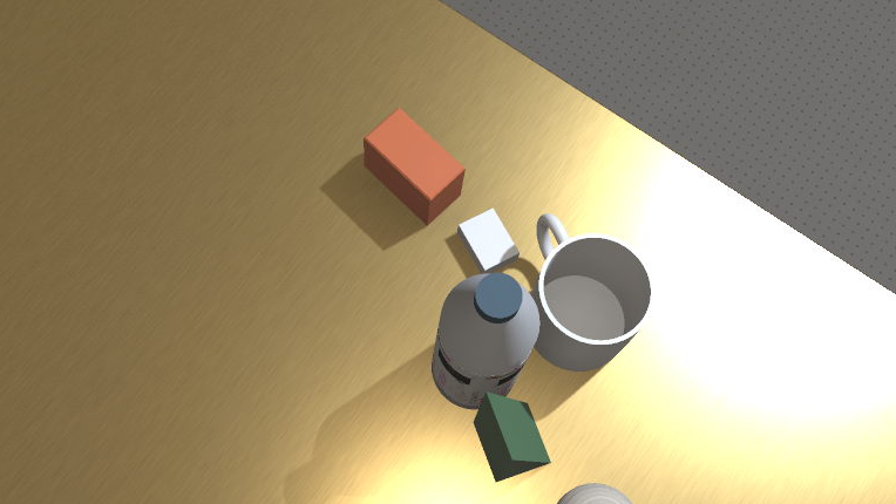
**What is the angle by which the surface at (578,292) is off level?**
Roughly 0 deg.

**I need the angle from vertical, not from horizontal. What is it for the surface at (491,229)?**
Roughly 90 deg.

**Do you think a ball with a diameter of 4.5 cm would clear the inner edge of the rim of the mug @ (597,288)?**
Yes.

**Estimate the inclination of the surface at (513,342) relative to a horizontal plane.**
Roughly 62 deg.

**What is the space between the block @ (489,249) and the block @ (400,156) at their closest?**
Roughly 2.1 cm.

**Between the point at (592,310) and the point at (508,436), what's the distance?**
Roughly 17.5 cm.

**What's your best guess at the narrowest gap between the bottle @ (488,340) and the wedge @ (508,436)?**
Roughly 0.7 cm.

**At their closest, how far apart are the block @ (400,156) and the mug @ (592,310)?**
Roughly 7.0 cm.

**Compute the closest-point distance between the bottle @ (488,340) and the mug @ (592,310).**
Roughly 1.5 cm.

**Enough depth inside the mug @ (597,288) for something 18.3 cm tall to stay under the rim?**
No.

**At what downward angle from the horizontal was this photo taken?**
Roughly 71 deg.

